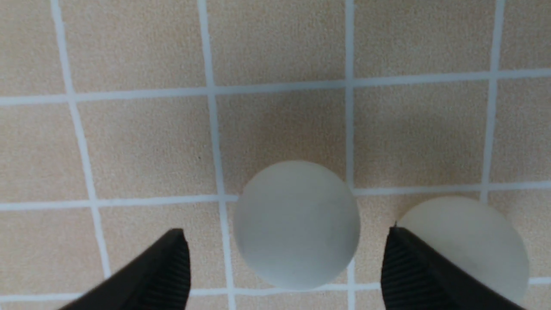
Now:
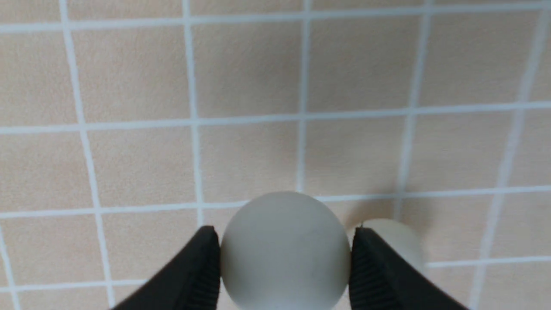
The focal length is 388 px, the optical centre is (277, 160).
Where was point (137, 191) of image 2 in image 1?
[141, 179]
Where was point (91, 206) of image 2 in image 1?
[86, 197]
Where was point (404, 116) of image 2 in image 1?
[485, 81]
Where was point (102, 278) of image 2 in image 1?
hidden
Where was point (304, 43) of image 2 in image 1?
out of view
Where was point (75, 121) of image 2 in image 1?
[63, 90]
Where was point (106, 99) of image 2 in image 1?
[100, 61]
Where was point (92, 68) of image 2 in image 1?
[82, 21]
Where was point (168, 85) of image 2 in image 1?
[177, 42]
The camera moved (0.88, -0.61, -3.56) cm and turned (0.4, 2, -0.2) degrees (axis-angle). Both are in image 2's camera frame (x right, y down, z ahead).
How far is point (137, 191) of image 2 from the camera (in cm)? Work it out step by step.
Match in image 1: (141, 179)
Lens distortion: small
With the camera's turn undone = (141, 179) rotated by (-0.4, -2, 0.2) degrees = (125, 181)
Shift in x = 125 - 137 = -12 px
Pixels from centre = 125 - 277 = -152 px
Depth = (focal length × move right - pixels from centre × move ahead) / shift = (388 × 0.88 - (-152) × (-3.56)) / (-12) = (341.44 - 541.12) / (-12) = -199.68 / (-12) = 16.6 cm
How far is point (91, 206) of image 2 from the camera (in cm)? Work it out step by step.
Match in image 1: (86, 197)
Lens distortion: small
With the camera's turn undone = (86, 197) rotated by (-0.4, -2, 0.2) degrees = (69, 200)
Shift in x = 69 - 91 = -22 px
Pixels from centre = 69 - 277 = -208 px
Depth = (focal length × move right - pixels from centre × move ahead) / shift = (388 × 0.88 - (-208) × (-3.56)) / (-22) = (341.44 - 740.48) / (-22) = -399.04 / (-22) = 18.1 cm
